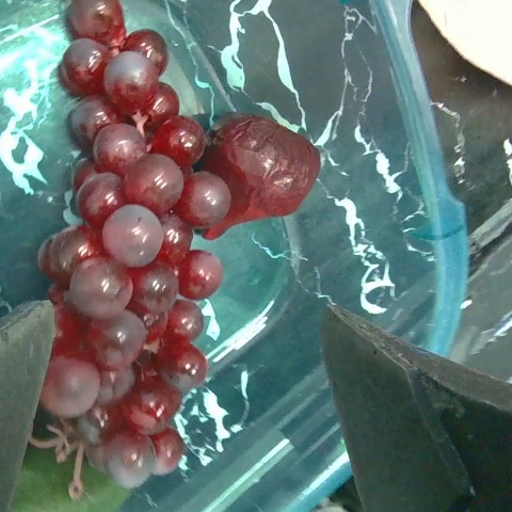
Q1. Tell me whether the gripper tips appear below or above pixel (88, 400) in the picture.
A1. above

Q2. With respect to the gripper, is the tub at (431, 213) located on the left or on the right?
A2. right

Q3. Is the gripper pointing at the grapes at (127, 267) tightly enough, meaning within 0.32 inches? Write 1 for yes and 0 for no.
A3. 0

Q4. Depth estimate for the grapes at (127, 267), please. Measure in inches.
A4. 6.2 inches

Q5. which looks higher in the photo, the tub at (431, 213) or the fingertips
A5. the tub at (431, 213)

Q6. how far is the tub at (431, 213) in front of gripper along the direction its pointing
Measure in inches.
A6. 1.9 inches

